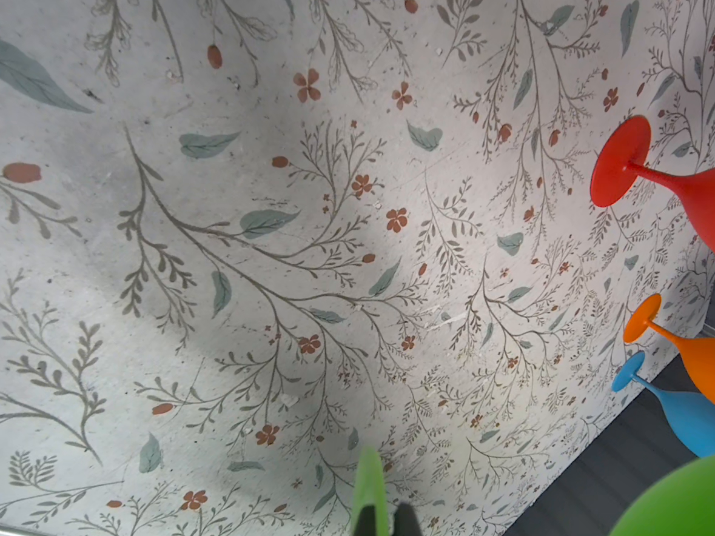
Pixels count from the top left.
How far off is the spot at pixel (187, 384) from the spot at pixel (526, 473)? (Unit: centimetres)
55.6 cm.

Could you check if the spot at pixel (526, 473) is closer to the camera than 30 cm? Return a boolean.
False

Is the spot at pixel (131, 122) nearer the camera than the spot at pixel (434, 22) is? Return a boolean.
True

Please report the distance between the lens and the spot at pixel (187, 384). (Unit: centimetres)
24.2 cm.

Using depth, how far is the spot at pixel (434, 22) from the spot at pixel (131, 122)? (Unit: centimetres)
15.3 cm.

